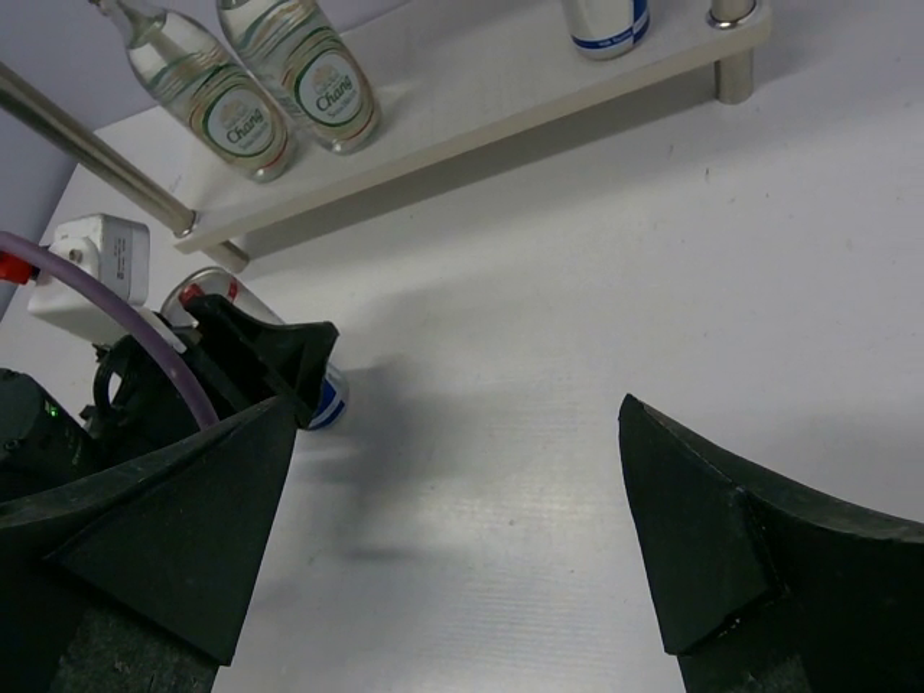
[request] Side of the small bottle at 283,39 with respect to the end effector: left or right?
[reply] Left.
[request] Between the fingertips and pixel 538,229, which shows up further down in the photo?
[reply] The fingertips are further down in the photo.
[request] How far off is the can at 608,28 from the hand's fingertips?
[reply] roughly 32.0 centimetres
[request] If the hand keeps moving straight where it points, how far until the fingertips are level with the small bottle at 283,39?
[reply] The small bottle at 283,39 is 30.6 centimetres ahead.
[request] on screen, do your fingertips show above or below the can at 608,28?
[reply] The fingertips appear below the can at 608,28 in the shot.
